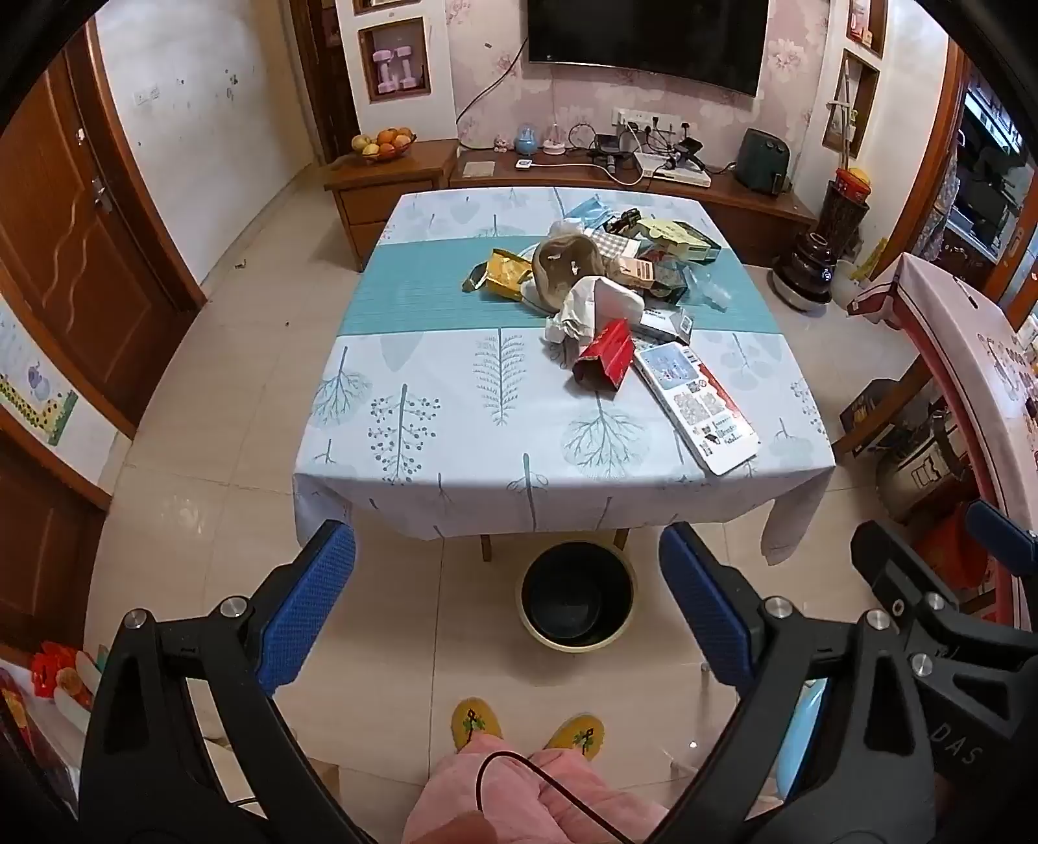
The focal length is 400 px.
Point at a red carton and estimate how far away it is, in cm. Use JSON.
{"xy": [606, 358], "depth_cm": 43.4}
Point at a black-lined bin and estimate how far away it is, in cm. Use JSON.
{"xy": [577, 596], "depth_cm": 89.8}
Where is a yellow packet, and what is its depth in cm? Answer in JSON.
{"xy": [503, 273], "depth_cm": 55.2}
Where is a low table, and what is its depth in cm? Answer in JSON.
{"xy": [453, 454], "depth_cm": 41.6}
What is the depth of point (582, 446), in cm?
41.5
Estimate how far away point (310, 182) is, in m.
2.654
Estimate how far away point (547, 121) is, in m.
1.779
